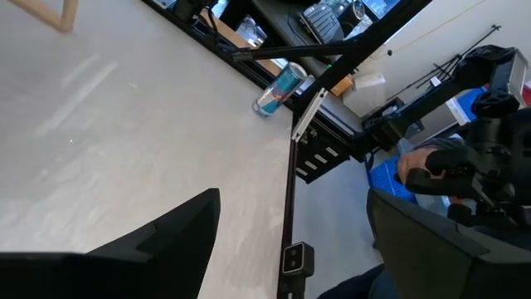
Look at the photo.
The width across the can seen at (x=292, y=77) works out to 0.045 metres.
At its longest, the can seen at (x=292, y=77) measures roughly 0.142 metres.
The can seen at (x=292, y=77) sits 0.562 metres from the camera.
